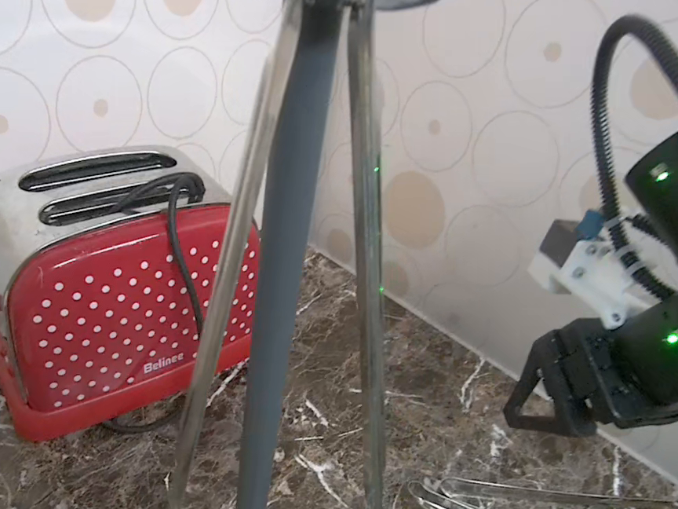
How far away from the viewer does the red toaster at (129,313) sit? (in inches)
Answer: It's 17.9 inches away.
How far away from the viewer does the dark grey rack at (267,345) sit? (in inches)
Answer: It's 9.1 inches away.
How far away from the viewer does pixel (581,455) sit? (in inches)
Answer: It's 22.8 inches away.
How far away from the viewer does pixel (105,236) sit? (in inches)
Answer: It's 16.7 inches away.
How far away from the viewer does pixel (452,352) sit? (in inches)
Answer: It's 26.8 inches away.
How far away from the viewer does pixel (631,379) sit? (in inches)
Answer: It's 13.8 inches away.
